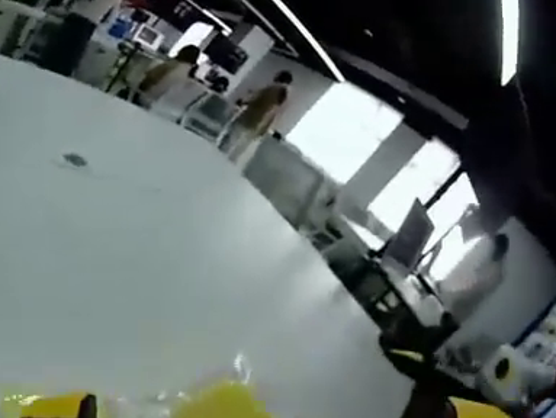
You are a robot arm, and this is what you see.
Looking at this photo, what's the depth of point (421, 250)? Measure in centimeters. 105.7 centimeters.
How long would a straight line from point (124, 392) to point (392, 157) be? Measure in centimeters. Close to 461.3 centimeters.
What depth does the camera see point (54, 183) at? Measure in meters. Somewhere near 0.329 meters.
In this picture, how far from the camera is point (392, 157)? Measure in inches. Point (392, 157) sits about 170.2 inches away.
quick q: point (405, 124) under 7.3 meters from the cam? yes
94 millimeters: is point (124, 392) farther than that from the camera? yes
